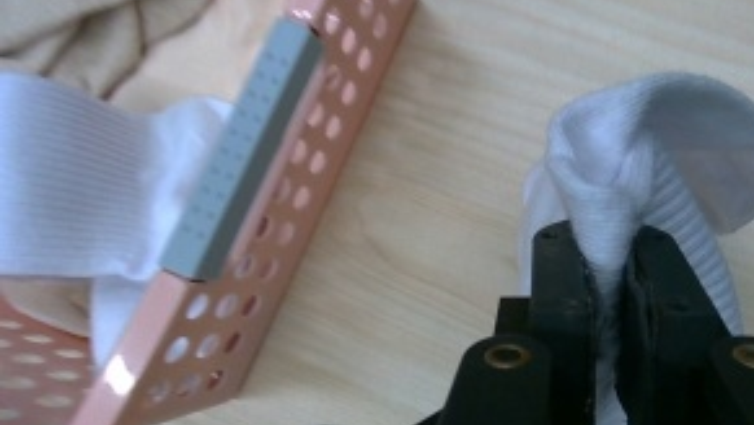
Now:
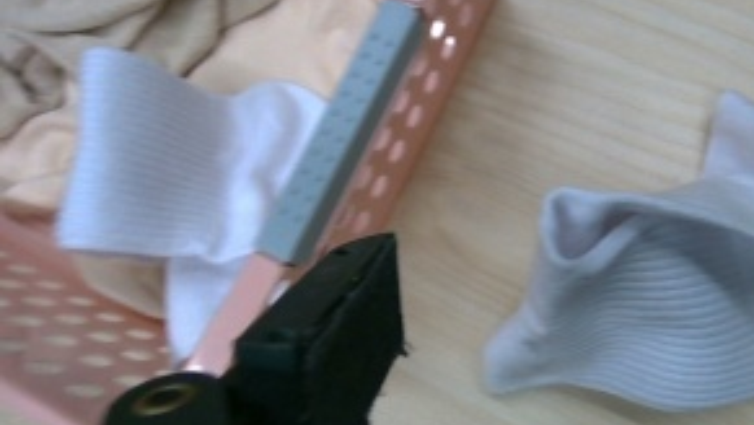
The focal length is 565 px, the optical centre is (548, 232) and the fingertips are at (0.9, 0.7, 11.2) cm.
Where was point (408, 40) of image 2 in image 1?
[302, 58]
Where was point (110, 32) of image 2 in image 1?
[27, 55]
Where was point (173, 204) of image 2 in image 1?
[91, 225]
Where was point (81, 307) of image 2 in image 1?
[6, 330]
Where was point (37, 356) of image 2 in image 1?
out of view
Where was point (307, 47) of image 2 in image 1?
[229, 62]
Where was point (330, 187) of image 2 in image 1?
[231, 204]
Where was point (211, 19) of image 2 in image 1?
[130, 37]
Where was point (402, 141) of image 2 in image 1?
[322, 151]
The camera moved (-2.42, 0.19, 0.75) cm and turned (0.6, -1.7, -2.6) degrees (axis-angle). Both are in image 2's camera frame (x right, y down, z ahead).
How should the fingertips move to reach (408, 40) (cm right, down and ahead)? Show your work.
Same point in image 1: (302, 58)
Lens distortion: small
With the camera's turn undone = (302, 58) rotated by (-0.6, 1.7, 2.6) degrees = (330, 56)
Shift in x = 330 - 408 = -78 px
Pixels from centre = 330 - 548 = -218 px
Depth = (focal length * move right - pixels from centre * move ahead) / shift = (565 * (-2.42) - (-218) * 0.75) / (-78) = (-1367.3 - (-163.5)) / (-78) = -1203.8 / (-78) = 15.4 cm
Right of the camera = (x - centre x) * depth / focal length = (408 - 548) * 15.4 / 565 = -3.8 cm
Down from the camera = (y - centre y) * depth / focal length = (40 - 232) * 15.4 / 565 = -5.2 cm
From the fingertips = (right, down, depth) - fingertips = (-3.8, -5.2, 15.4) - (0.9, 0.7, 11.2) = (-4.7, -5.9, 4.2) cm
Would closing now pinch that exact spot? no
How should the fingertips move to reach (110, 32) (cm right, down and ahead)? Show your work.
Same point in image 1: (27, 55)
Lens distortion: small
With the camera's turn undone = (27, 55) rotated by (-0.6, 1.7, 2.6) degrees = (67, 44)
Shift in x = 67 - 110 = -43 px
Pixels from centre = 67 - 548 = -481 px
Depth = (focal length * move right - pixels from centre * move ahead) / shift = (565 * (-2.42) - (-481) * 0.75) / (-43) = (-1367.3 - (-360.75)) / (-43) = -1006.55 / (-43) = 23.4 cm
Right of the camera ~ -18.3 cm
Down from the camera ~ -8.4 cm
From the fingertips = (right, down, depth) - fingertips = (-18.3, -8.4, 23.4) - (0.9, 0.7, 11.2) = (-19.2, -9.1, 12.2) cm
Would closing now pinch that exact spot? no
